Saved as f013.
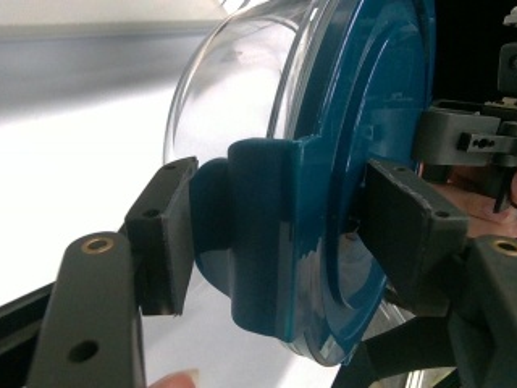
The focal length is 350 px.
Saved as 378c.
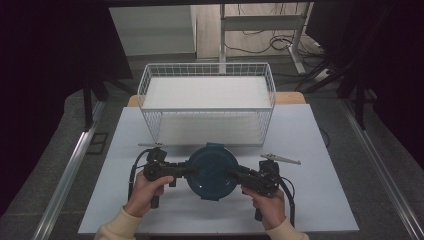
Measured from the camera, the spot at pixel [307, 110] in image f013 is 91 mm away.
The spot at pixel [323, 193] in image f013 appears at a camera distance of 95 mm.
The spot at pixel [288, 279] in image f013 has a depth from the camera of 92 mm.
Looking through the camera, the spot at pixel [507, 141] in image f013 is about 161 mm away.
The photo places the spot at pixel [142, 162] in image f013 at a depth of 227 mm.
